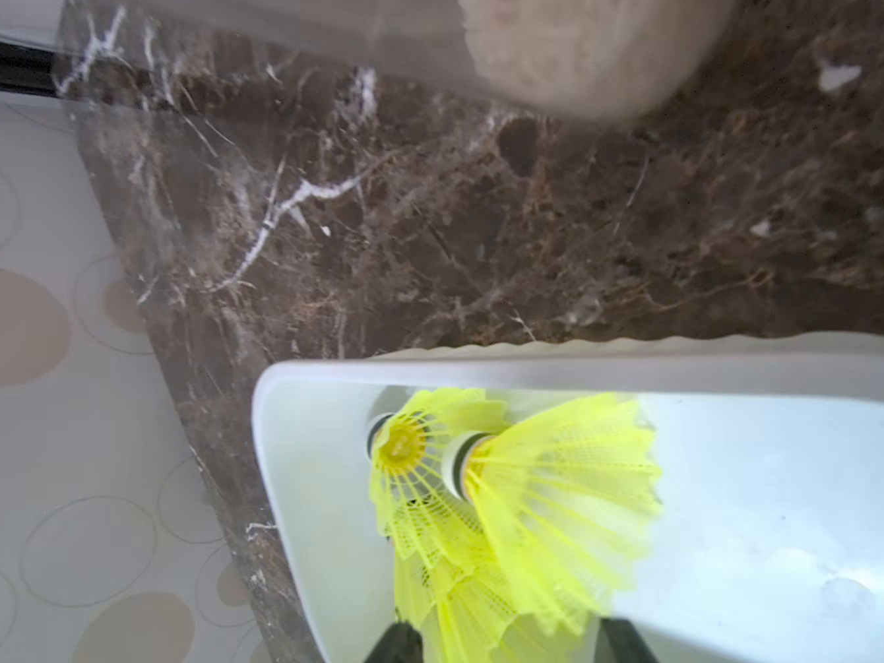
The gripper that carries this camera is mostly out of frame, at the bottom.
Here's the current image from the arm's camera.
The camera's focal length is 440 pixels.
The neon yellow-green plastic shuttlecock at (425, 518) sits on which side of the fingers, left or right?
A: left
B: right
A
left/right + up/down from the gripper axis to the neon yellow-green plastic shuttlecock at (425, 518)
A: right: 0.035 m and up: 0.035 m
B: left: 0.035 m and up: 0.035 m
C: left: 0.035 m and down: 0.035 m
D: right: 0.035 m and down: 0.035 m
C
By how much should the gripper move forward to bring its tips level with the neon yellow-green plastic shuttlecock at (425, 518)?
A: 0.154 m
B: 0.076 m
B
